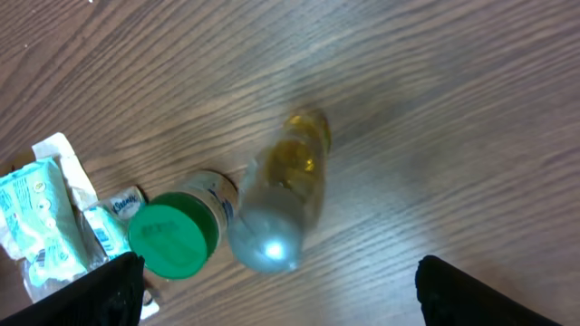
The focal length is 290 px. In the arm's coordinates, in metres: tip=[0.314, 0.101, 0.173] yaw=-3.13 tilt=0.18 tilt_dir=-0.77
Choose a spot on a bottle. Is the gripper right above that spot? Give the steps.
Bottle: pixel (283, 181)
Where the gripper would land: (293, 238)
Error right in the image ≈ -0.008 m
Error up in the image ≈ 0.013 m
Image right, in the arm's axes = (cos(yaw), sin(yaw)) = (cos(-3.13), sin(-3.13)) = (-1.000, -0.012)
Image up, in the arm's axes = (-sin(yaw), cos(yaw)) = (0.012, -1.000)
Move = error right × image right + error up × image up = -0.008 × (-1.000, -0.012) + 0.013 × (0.012, -1.000) = (0.008, -0.013) m
Target = tip + move = (0.314, 0.101) + (0.008, -0.013) = (0.322, 0.088) m
Length of the move = √(0.008² + (-0.013)²) = 0.015 m
Lined up (within 0.02 m)? 0.015 < 0.02, so yes
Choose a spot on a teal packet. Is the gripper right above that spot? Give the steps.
Teal packet: pixel (34, 204)
Where the gripper would land: (293, 238)
Error right in the image ≈ -0.274 m
Error up in the image ≈ -0.066 m (as if seen from straight overhead; perspective puts the point's pixel above the landing spot)
Image right, in the arm's axes = (cos(yaw), sin(yaw)) = (cos(-3.13), sin(-3.13)) = (-1.000, -0.012)
Image up, in the arm's axes = (-sin(yaw), cos(yaw)) = (0.012, -1.000)
Move = error right × image right + error up × image up = -0.274 × (-1.000, -0.012) + (-0.066) × (0.012, -1.000) = (0.273, 0.069) m
Target = tip + move = (0.314, 0.101) + (0.273, 0.069) = (0.587, 0.170) m
Length of the move = √(0.273² + 0.069²) = 0.282 m
Lined up (within 0.02 m)? 0.282 ≥ 0.02, so no
